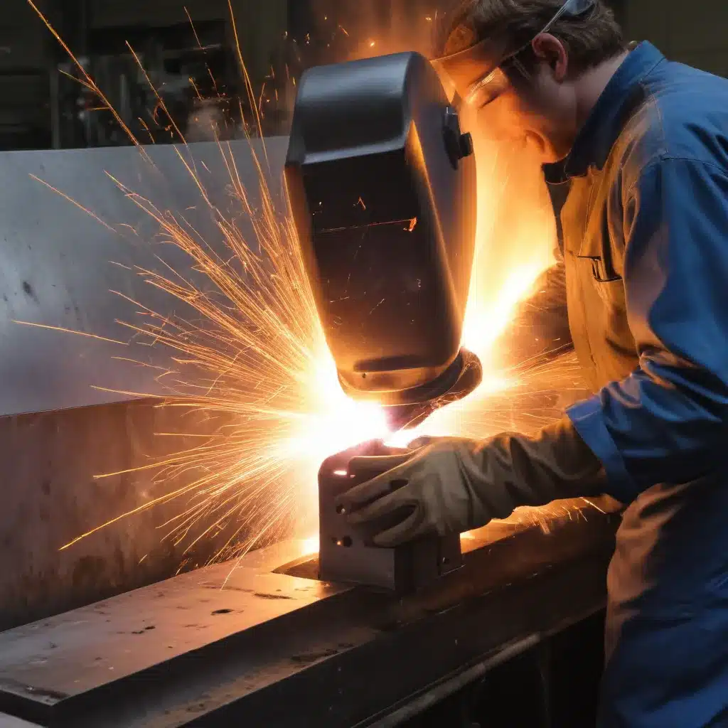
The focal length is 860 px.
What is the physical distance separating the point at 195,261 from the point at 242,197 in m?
0.24

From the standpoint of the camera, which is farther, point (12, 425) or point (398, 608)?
point (12, 425)

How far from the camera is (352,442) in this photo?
1.70 m

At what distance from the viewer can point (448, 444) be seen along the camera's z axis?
1347mm

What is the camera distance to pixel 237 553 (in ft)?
6.94

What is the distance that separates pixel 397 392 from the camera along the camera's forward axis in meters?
1.37

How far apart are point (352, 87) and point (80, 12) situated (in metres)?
1.49

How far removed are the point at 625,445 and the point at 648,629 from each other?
395 millimetres

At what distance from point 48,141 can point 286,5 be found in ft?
2.45

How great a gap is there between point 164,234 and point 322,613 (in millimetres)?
1130

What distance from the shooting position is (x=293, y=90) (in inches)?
95.2

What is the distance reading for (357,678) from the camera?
4.14ft

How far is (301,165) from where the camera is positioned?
1.16 meters

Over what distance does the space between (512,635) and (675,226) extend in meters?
0.81

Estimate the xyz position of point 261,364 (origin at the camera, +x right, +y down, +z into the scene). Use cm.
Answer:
(-26, 0, 223)

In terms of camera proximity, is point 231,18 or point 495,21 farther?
point 231,18

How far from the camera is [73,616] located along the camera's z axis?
1282 millimetres

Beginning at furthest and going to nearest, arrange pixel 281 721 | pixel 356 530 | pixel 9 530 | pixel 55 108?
pixel 55 108, pixel 9 530, pixel 356 530, pixel 281 721

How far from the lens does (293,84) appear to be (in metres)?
2.40

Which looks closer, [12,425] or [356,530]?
[356,530]

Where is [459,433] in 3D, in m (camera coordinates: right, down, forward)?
(0.24, 0.17, 2.14)

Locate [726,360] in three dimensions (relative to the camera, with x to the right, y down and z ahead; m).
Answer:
(0.50, 0.00, 1.18)

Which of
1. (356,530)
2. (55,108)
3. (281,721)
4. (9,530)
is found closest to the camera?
(281,721)
